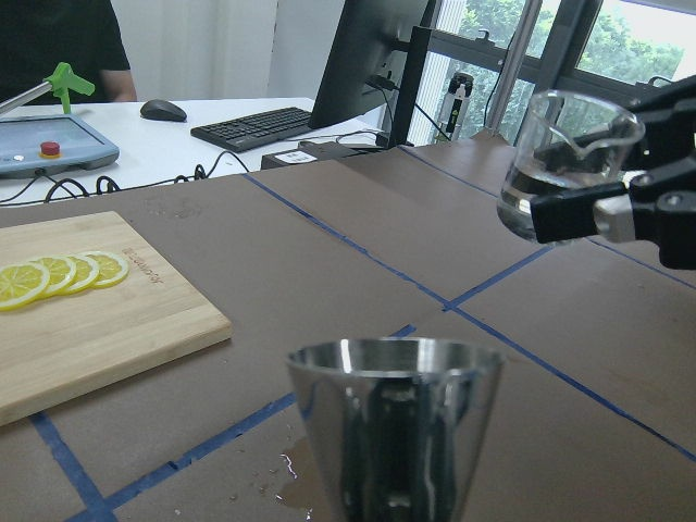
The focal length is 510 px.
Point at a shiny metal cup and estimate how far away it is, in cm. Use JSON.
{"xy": [395, 410], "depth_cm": 9.5}
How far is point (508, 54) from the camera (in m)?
1.236
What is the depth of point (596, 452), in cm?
42.3
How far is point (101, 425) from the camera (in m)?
0.350
